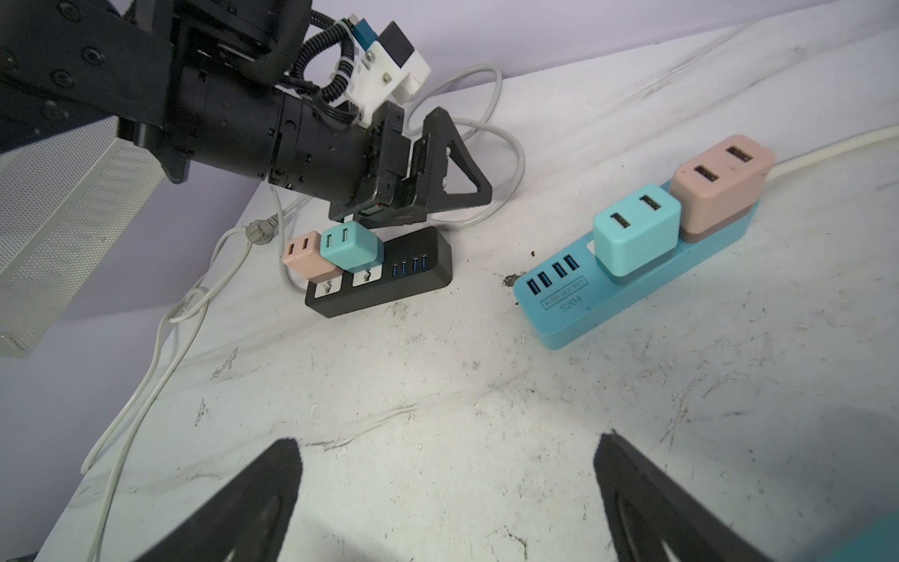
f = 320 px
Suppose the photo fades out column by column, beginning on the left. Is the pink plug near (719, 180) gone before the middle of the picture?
no
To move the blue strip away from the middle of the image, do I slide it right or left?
right
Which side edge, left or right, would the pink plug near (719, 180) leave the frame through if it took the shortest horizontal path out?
right
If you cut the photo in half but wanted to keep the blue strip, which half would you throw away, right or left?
left
